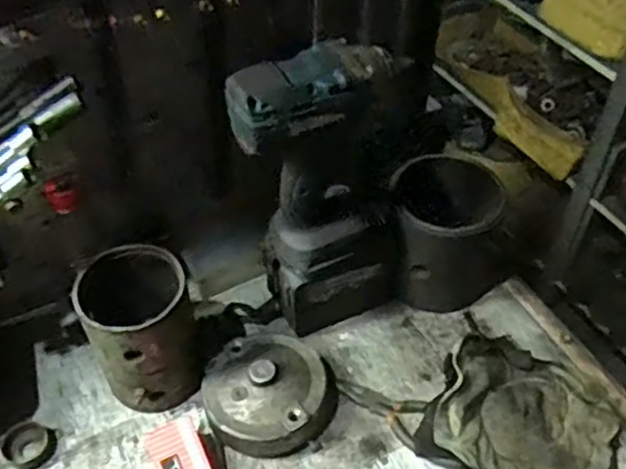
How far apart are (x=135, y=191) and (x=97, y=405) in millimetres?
203

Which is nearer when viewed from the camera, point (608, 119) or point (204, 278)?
point (204, 278)

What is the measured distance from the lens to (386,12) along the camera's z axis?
62.0cm

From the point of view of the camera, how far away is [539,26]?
1.45 m

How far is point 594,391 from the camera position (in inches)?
25.60

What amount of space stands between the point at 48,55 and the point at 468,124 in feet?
4.59

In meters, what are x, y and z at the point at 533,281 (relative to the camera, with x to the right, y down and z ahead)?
(0.576, 0.124, 1.784)

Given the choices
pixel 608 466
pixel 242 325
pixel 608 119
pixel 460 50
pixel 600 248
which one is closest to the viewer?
pixel 608 466

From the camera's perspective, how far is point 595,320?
66.40 inches

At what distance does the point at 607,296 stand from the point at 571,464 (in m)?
1.14

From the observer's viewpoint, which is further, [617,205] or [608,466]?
[617,205]

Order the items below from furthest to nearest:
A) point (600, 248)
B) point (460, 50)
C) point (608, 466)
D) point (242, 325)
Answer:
1. point (460, 50)
2. point (600, 248)
3. point (242, 325)
4. point (608, 466)

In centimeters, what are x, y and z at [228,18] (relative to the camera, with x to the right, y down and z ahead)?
(-6.7, -17.0, 54.3)

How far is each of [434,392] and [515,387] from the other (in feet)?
0.24

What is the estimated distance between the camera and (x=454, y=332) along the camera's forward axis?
696 mm

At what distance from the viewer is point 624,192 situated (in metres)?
1.46

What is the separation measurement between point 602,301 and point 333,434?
122.3cm

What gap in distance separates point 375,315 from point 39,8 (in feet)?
1.37

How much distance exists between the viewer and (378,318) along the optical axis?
27.81 inches

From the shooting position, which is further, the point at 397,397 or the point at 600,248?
the point at 600,248

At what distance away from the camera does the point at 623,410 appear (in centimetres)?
63.8

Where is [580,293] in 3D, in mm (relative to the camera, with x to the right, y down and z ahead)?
(661, 146, 1686)

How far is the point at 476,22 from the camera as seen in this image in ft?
5.56
